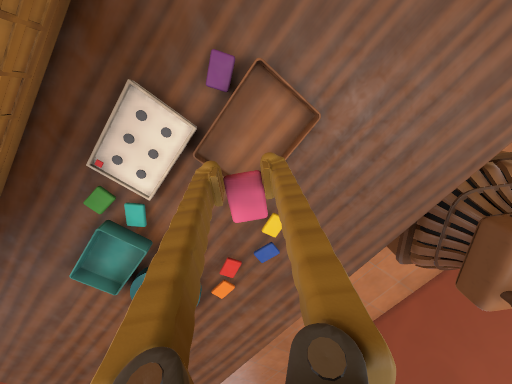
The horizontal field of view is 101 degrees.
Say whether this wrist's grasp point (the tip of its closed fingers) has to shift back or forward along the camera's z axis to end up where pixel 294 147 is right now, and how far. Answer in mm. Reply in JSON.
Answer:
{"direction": "forward", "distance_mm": 193}

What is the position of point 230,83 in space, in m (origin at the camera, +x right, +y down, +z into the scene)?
(-0.049, -0.208, 0.400)

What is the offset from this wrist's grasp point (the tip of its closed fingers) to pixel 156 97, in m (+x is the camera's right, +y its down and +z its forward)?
(-0.173, -0.161, 0.164)

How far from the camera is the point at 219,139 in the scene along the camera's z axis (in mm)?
437

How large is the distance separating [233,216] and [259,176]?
0.059m

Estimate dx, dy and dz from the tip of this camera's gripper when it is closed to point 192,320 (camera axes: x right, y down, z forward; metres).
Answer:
(-0.012, 0.074, -0.142)

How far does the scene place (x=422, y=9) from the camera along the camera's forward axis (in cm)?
37.2

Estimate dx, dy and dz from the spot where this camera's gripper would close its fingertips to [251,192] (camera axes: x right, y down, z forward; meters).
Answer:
(0.010, 0.019, 0.006)

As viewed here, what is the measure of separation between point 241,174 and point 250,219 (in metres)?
0.058

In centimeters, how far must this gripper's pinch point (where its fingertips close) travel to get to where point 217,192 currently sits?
4.3

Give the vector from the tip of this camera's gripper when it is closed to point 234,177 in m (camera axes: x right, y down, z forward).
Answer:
(-0.008, 0.002, -0.002)

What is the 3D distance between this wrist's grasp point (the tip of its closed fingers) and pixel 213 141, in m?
0.236

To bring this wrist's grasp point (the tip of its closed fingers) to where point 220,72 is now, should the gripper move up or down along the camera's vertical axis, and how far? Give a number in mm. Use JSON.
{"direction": "up", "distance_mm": 200}

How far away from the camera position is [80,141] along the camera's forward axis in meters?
0.425

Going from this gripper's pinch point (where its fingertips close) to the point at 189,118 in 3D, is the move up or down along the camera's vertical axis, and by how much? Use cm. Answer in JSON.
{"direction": "up", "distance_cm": 13.0}

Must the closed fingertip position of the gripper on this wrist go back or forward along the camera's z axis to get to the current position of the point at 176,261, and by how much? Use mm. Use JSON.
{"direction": "back", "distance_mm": 137}

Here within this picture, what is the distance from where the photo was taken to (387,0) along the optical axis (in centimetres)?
36.4

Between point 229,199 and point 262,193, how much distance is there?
3.9 cm

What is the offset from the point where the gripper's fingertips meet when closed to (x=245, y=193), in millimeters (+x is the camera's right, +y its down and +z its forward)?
(3, 20, 6)

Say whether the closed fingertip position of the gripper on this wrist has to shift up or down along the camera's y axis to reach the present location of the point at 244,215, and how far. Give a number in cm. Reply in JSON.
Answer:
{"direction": "down", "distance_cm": 4.6}
